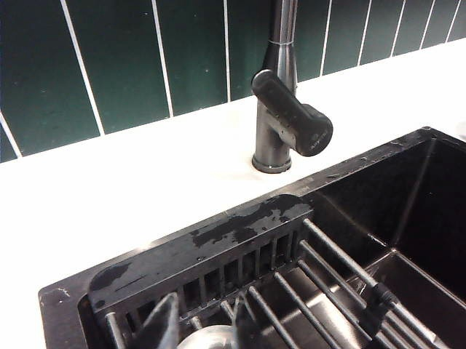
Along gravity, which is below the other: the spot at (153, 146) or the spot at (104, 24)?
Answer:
the spot at (153, 146)
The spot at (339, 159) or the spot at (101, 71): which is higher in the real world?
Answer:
the spot at (101, 71)
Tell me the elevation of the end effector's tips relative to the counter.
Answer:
14.5 cm
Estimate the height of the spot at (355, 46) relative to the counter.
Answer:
8.6 cm
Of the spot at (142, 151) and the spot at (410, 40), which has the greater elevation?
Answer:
the spot at (410, 40)
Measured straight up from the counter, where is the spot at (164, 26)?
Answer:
15.1 cm
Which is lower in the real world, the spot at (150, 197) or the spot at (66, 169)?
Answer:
the spot at (150, 197)
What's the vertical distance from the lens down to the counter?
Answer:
23.2 cm
